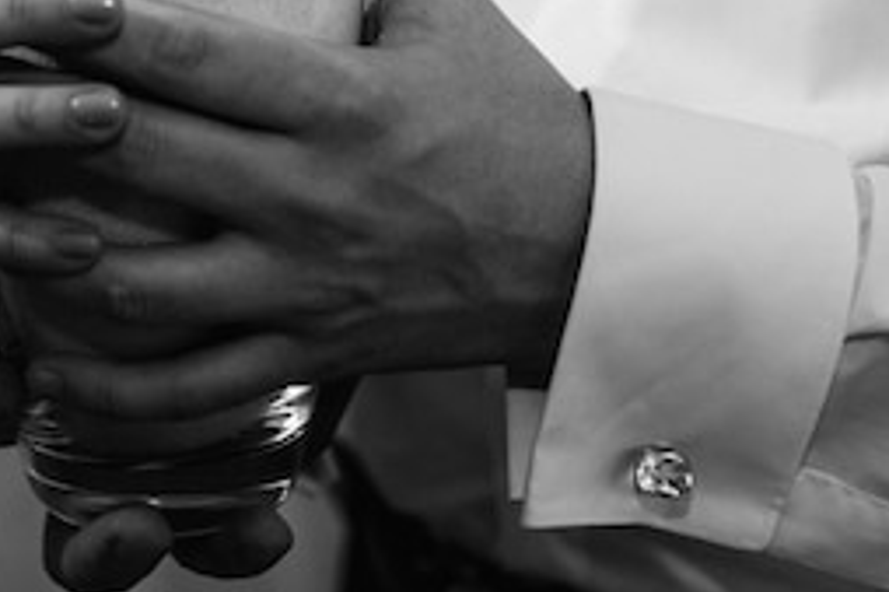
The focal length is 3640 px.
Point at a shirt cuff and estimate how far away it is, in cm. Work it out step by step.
Position in the image: (694, 327)
Opposite edges: (638, 523), (747, 124)
Size in pixels = sqrt((747 - 638)^2 + (523 - 124)^2) = 414 px
Actual size ≈ 11.6 cm
Distance = focal length * actual size / size in pixels = 3640 * 11.6 / 414 = 102.0 cm
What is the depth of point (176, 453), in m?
0.948
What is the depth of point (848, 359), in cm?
102.2
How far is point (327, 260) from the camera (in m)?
0.944
